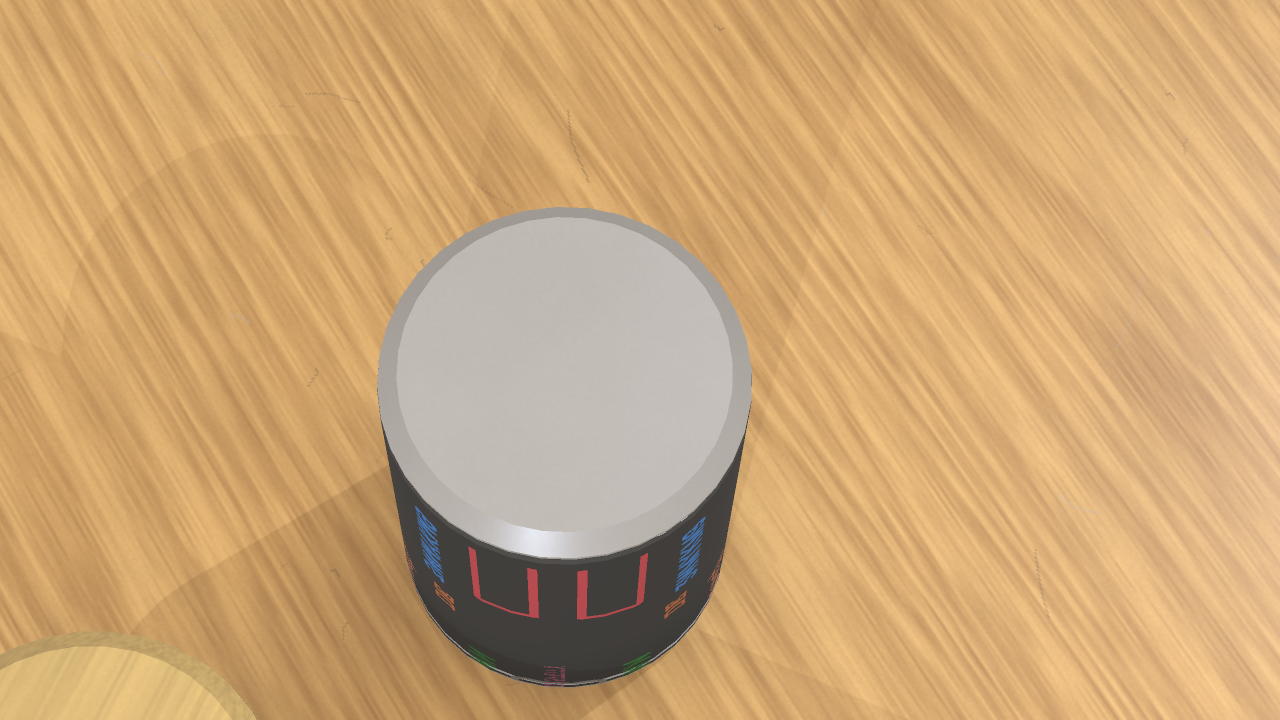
### Camera distance of pixel (x=326, y=147)?
26.7 inches

### Give me the depth of the can at (x=564, y=441).
21.1 inches

### depth of pixel (x=940, y=398)
25.9 inches

### What's the range from the camera to pixel (x=717, y=408)?
21.2 inches

### Depth estimate for pixel (x=132, y=450), please.
25.6 inches

### distance from camera to pixel (x=1039, y=649)?
25.1 inches

### Less than 10 inches between the lens and pixel (x=928, y=681)?
no

### I'd like the distance from the camera to pixel (x=441, y=404).
21.2 inches

